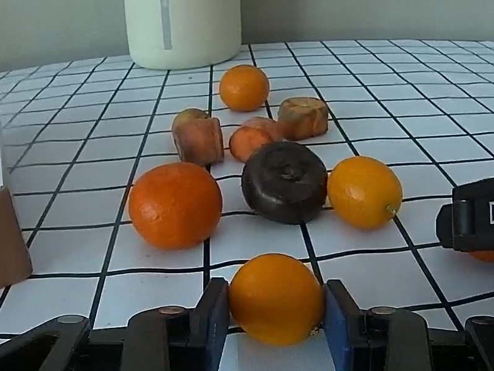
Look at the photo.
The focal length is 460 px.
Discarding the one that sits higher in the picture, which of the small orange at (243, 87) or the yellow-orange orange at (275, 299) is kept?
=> the yellow-orange orange
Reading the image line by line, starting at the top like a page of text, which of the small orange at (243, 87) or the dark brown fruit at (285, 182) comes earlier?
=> the small orange
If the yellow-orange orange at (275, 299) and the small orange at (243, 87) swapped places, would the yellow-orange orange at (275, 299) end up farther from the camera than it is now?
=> yes
